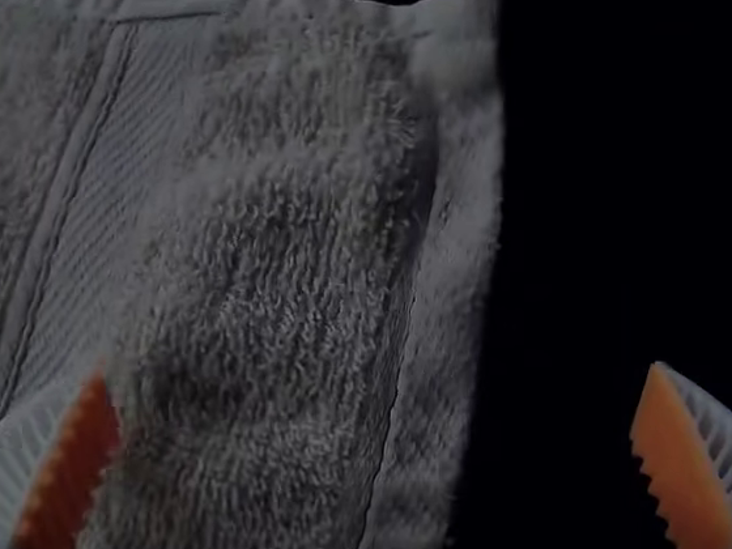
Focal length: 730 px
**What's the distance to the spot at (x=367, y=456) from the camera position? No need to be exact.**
From where the picture was taken, the spot at (x=367, y=456) is about 12 centimetres away.

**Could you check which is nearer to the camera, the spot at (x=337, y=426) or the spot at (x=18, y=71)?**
Comparing the spot at (x=337, y=426) with the spot at (x=18, y=71), the nearer to the camera is the spot at (x=337, y=426).

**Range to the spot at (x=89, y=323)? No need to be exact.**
In camera coordinates, the spot at (x=89, y=323) has a depth of 13 centimetres.

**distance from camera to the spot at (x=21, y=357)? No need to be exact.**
The spot at (x=21, y=357) sits 13 centimetres from the camera.

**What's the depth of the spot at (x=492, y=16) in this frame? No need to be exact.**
The spot at (x=492, y=16) lies at roughly 14 centimetres from the camera.

